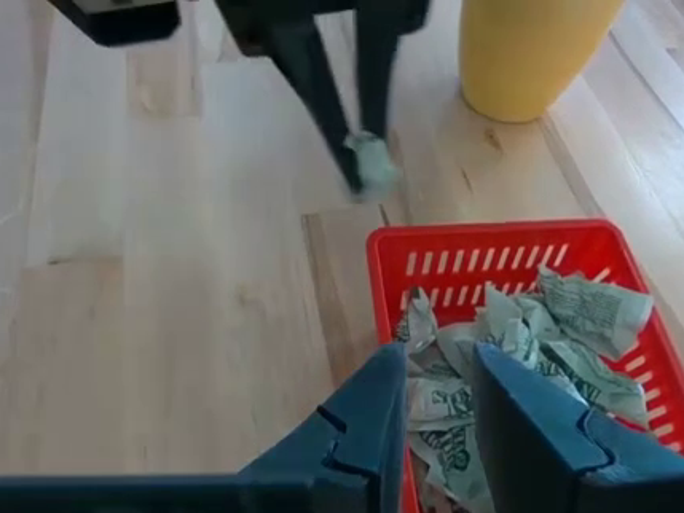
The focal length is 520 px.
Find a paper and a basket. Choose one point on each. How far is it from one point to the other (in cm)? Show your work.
Paper: at (600, 311), depth ≈ 21.1 cm
Basket: at (444, 260), depth ≈ 22.6 cm
Offset in the image plane ≈ 6.6 cm
Depth offset = 22.6 − 21.1 = 1.5 cm
Straight-line distance = √(offset in the image plane² + depth offset²) = √(6.6² + 1.5²) = 6.8 cm
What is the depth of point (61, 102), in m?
0.294
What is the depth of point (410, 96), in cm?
33.8
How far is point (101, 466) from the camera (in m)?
0.202
